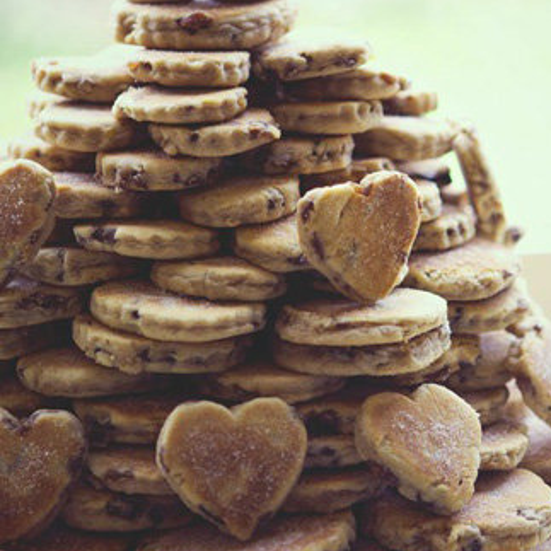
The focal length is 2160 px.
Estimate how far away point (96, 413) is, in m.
0.76
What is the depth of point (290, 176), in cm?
77.5
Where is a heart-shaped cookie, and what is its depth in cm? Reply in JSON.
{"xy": [232, 459], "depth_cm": 74.5}
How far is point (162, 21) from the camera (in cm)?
77.6
